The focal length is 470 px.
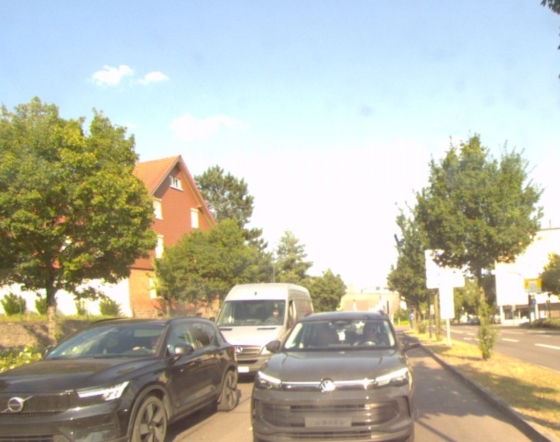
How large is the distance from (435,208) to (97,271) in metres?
14.6

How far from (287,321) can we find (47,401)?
746 centimetres

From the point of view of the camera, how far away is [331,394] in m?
4.47

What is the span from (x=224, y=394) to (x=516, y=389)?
5.47 meters

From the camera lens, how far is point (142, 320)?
31.3 m

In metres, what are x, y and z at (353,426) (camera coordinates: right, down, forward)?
(0.72, 1.99, 4.26)

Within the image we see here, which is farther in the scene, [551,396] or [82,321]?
[82,321]

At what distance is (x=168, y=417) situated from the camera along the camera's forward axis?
5834 mm

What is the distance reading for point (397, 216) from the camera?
24.1 metres

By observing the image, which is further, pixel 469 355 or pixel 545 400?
pixel 469 355

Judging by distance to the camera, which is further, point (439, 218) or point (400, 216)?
point (400, 216)

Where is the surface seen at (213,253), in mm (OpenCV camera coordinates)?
(-3148, 1780, 25646)

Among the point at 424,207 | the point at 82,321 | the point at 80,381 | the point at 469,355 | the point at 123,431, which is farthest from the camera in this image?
the point at 82,321

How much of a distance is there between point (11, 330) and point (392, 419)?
78.1 feet

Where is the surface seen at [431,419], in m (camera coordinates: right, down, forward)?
(2.38, 3.07, 6.64)

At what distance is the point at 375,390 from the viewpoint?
4466 millimetres

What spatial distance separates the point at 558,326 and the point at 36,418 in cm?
3847

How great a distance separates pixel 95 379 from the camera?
5448 millimetres

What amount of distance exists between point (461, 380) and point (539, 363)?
16.5 ft

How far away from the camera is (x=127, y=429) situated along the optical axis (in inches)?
196

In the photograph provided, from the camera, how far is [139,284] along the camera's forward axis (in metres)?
35.3

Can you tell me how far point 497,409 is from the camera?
6.38m

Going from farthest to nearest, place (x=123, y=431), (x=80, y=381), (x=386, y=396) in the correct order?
1. (x=80, y=381)
2. (x=123, y=431)
3. (x=386, y=396)
